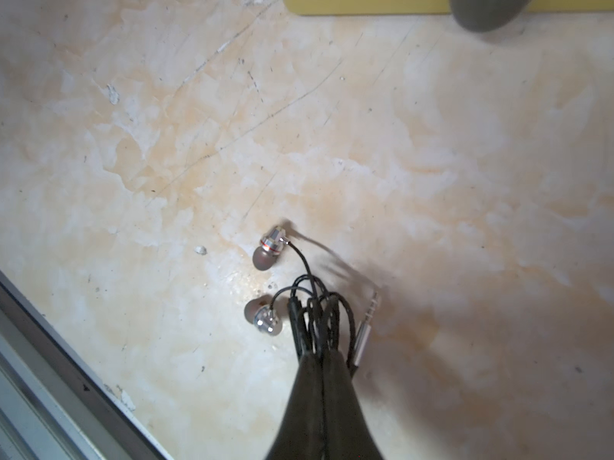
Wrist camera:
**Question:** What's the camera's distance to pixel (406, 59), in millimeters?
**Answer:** 125mm

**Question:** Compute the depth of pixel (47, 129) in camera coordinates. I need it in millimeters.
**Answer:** 206mm

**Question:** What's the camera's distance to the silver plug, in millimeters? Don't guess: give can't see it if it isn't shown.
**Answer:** 123mm

